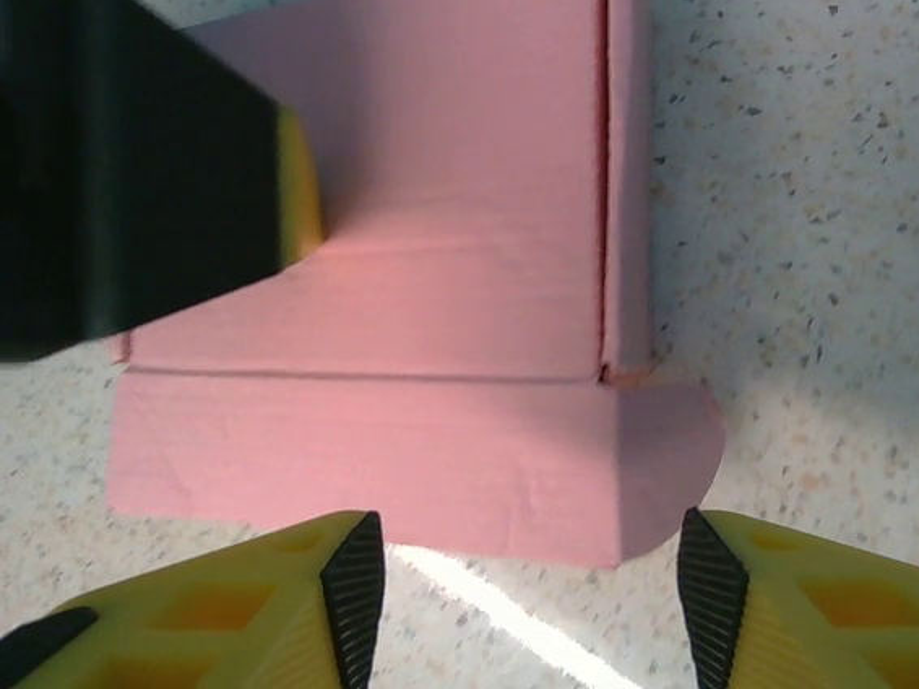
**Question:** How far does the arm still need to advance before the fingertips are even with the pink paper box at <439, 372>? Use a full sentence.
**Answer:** Moving straight along its axis, the tool tip reaches the level of the pink paper box at <439, 372> after 2.3 inches.

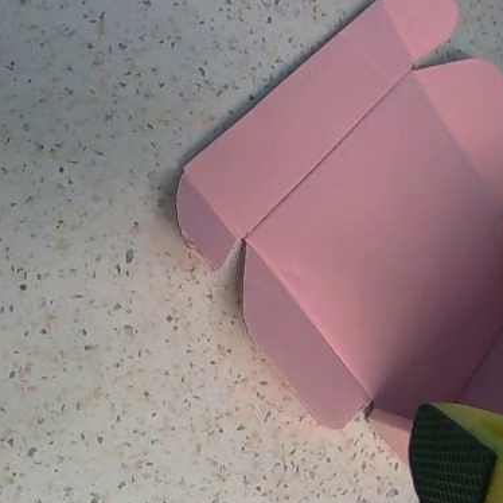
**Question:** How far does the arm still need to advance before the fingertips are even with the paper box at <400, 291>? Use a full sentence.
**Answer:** Moving straight along its axis, the tool tip reaches the level of the paper box at <400, 291> after 6.0 inches.

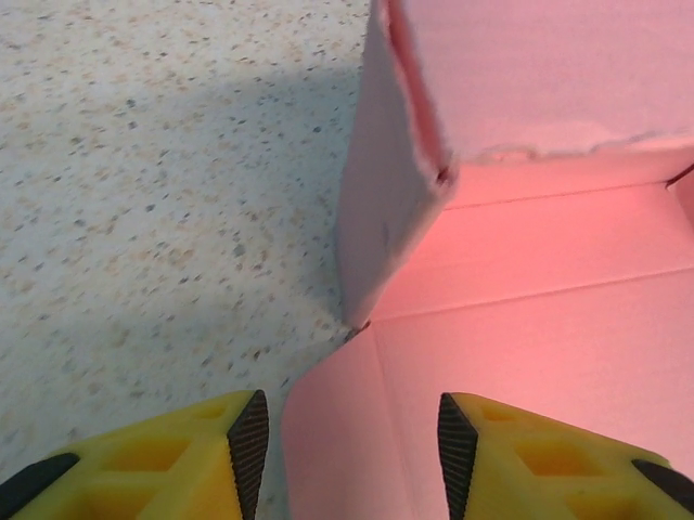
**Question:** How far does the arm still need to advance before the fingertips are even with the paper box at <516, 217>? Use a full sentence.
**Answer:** Moving straight along its axis, the tool tip reaches the level of the paper box at <516, 217> after 3.7 inches.

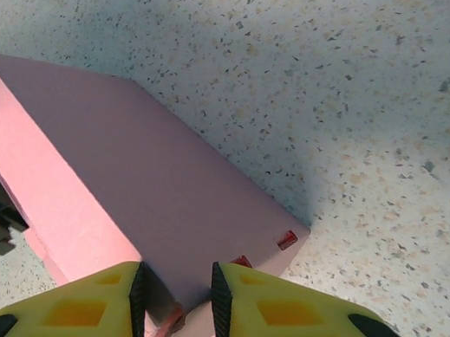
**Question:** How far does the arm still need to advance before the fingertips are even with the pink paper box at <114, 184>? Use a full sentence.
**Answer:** Moving straight along its axis, the tool tip reaches the level of the pink paper box at <114, 184> after 1.4 inches.

